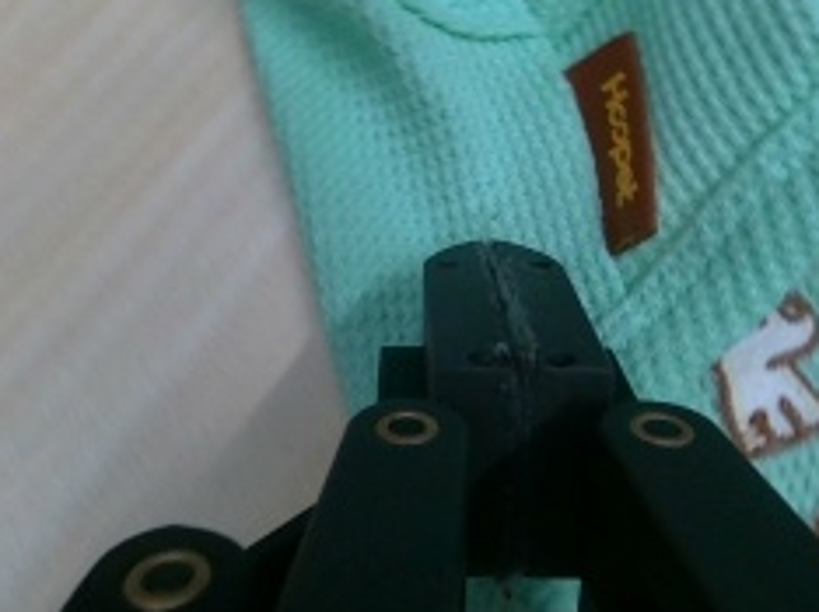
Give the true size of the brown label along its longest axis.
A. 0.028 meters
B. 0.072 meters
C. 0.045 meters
A. 0.028 meters
